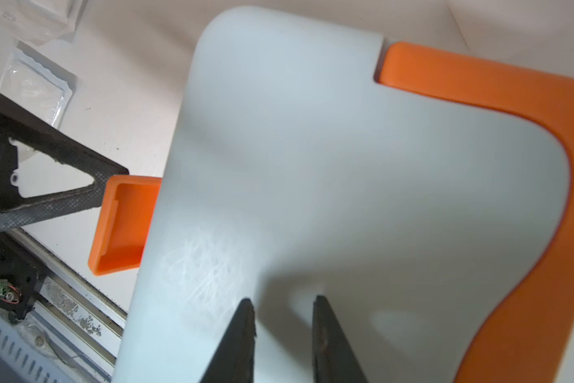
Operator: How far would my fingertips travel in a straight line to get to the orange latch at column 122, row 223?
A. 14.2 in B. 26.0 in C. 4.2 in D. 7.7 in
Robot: C
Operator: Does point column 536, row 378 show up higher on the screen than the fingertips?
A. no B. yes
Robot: A
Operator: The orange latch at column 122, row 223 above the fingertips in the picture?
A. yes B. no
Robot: A
